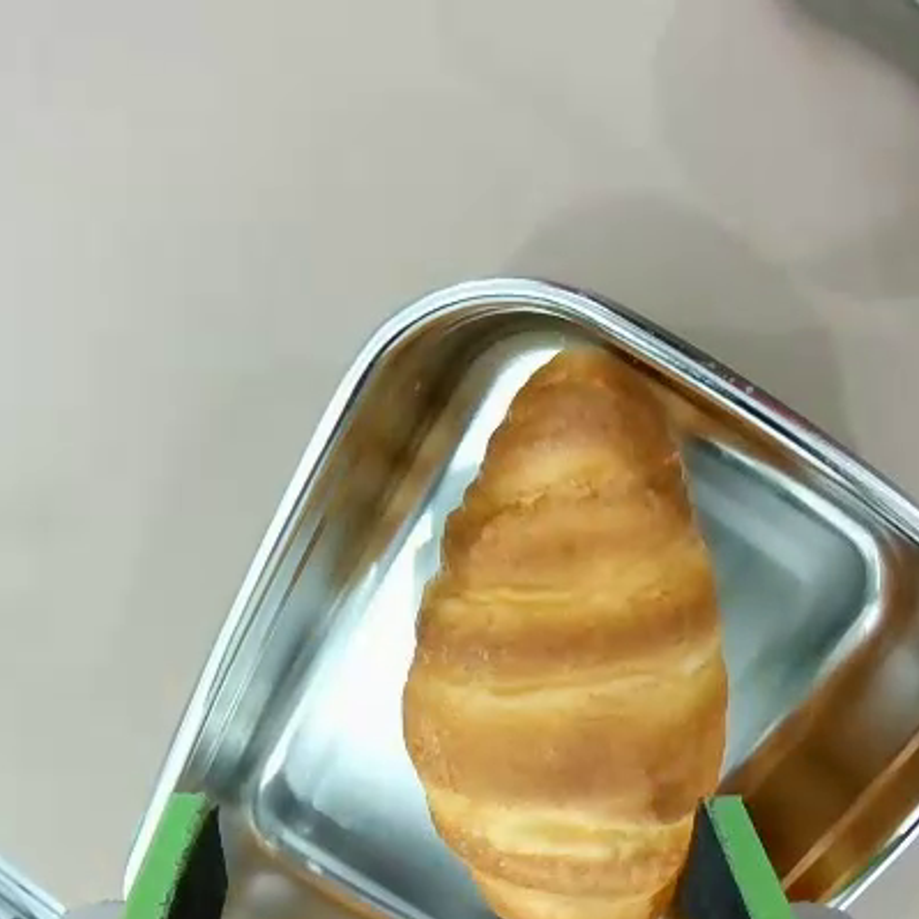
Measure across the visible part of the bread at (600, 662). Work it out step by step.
Physical span ≈ 6.1 cm
Edges: (418, 629), (724, 686)
Span in pixels = √((724 - 418)² + (686 - 629)²) = 311 px
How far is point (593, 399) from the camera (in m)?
0.15
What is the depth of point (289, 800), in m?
0.22
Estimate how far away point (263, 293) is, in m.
0.18
